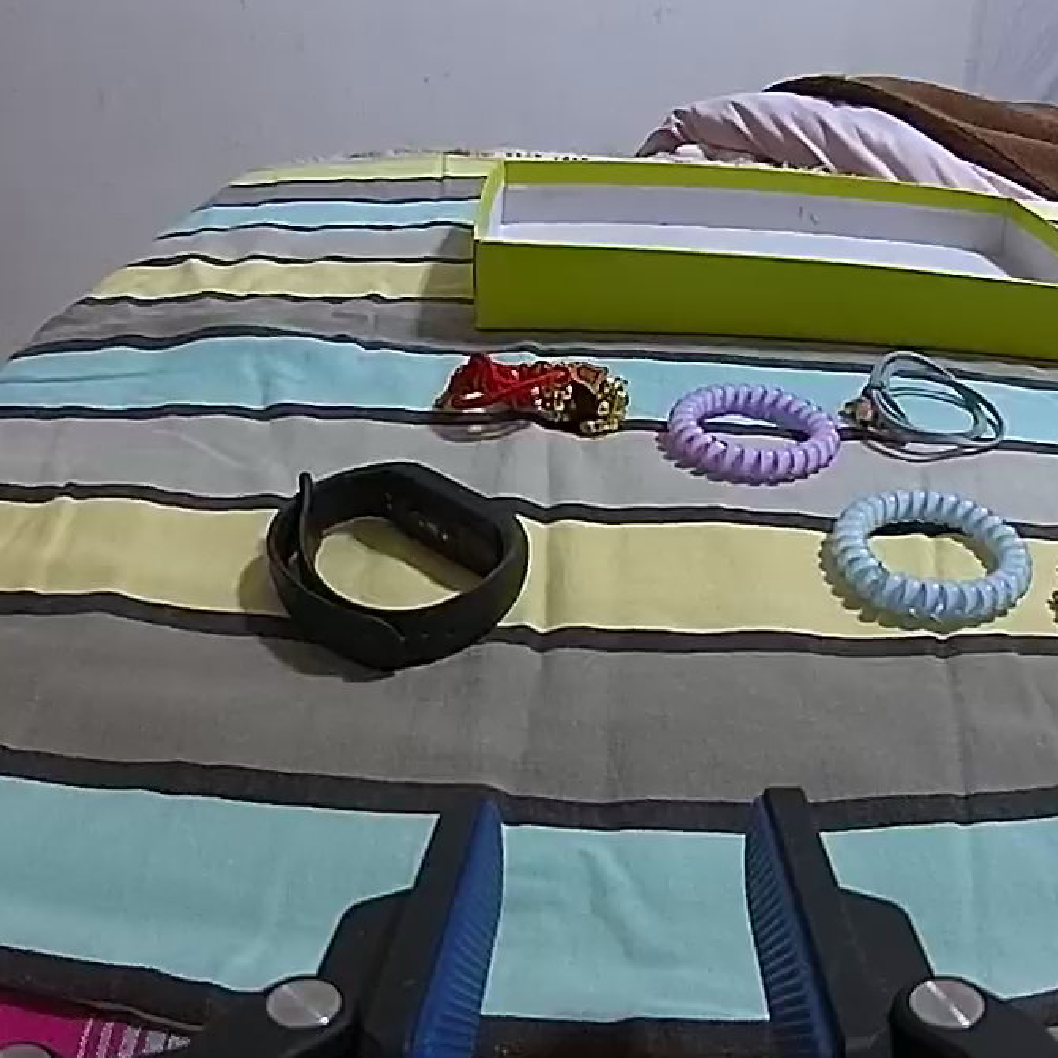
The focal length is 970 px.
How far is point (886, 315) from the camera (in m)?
0.356
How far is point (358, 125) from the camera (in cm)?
129.8
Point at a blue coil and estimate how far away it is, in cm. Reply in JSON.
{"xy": [952, 603], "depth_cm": 22.8}
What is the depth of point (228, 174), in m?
1.239
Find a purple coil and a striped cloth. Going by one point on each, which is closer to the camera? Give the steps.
Purple coil: pixel (707, 454), depth ≈ 27.8 cm
Striped cloth: pixel (30, 767), depth ≈ 17.2 cm
Comparison: 17.2 < 27.8
Closer to the camera: striped cloth
